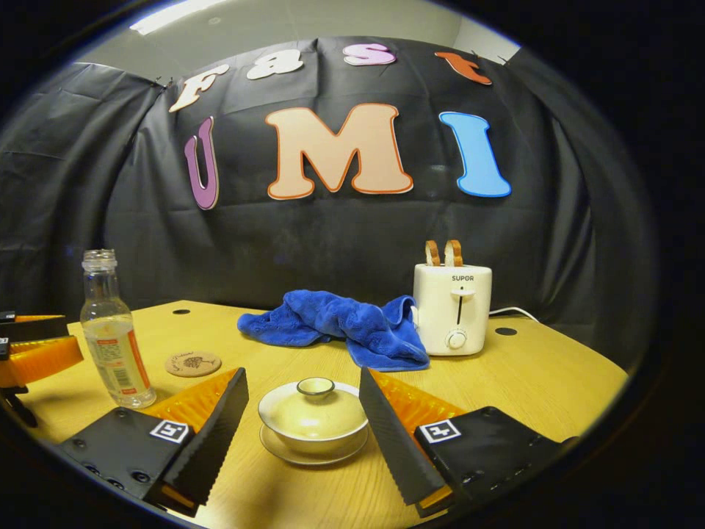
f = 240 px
Input: Is the camera more than 1000 mm away from the surface at <457, 163>?
Output: no
Input: I'd like the distance from the camera to the surface at <324, 146>. Answer in a sentence.
Output: Seen from the camera, the surface at <324, 146> lies at a depth of 598 mm.
Input: How far off is the surface at <365, 115> from the surface at <324, 146>? Answer in a sentence.
Output: The distance from the surface at <324, 146> to the surface at <365, 115> is 177 mm.
Input: How much distance separates the camera from the surface at <252, 382>? Answer in a sentence.
Output: The surface at <252, 382> is at a depth of 270 mm.
Input: how far away is the surface at <252, 382> from the surface at <487, 341>
Answer in a sentence.
Output: The distance of the surface at <487, 341> from the surface at <252, 382> is about 462 mm.
Input: Distance of the surface at <365, 115> from the lens? Answer in a sentence.
Output: The range from the camera to the surface at <365, 115> is 585 mm.
Input: how far is it the surface at <457, 163> to the surface at <211, 184>
Answer in a sentence.
Output: The Euclidean distance from the surface at <457, 163> to the surface at <211, 184> measures 740 mm.
